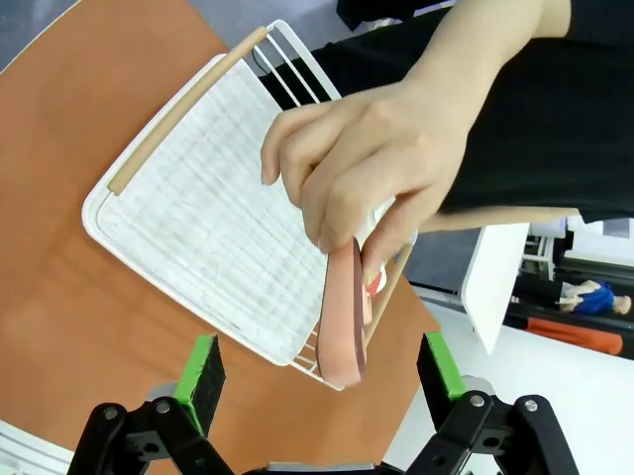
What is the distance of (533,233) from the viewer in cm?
341.9

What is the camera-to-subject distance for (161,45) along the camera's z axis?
1.284ft

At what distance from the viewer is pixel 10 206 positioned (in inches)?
11.35

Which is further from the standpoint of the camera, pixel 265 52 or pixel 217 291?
pixel 265 52

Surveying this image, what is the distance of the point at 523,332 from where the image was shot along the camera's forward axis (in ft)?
5.187

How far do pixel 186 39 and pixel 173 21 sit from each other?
3.3cm

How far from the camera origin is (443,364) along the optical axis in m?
0.118

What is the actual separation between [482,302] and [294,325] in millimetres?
931

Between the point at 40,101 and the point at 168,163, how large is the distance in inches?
7.43

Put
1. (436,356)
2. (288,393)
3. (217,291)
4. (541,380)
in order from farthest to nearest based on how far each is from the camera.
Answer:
(541,380) > (288,393) > (217,291) > (436,356)

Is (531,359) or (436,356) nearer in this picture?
(436,356)

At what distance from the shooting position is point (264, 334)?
0.561 meters

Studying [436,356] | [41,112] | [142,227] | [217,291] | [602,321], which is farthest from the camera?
[602,321]

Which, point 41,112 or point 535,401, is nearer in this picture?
point 535,401

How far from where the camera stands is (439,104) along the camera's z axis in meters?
0.206

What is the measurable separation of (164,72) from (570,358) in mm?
1904

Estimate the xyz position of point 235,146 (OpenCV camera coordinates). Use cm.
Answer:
(-11.6, -13.7, 49.2)

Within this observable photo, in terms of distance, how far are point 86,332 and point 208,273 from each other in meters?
0.186

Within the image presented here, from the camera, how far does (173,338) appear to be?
45.2 cm

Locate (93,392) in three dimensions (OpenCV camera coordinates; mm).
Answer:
(-284, 191, 369)

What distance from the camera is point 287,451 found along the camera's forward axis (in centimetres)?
62.7

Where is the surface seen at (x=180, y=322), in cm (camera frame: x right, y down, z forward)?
(-18.4, 10.8, 45.8)

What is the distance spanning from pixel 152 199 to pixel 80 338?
0.645 feet
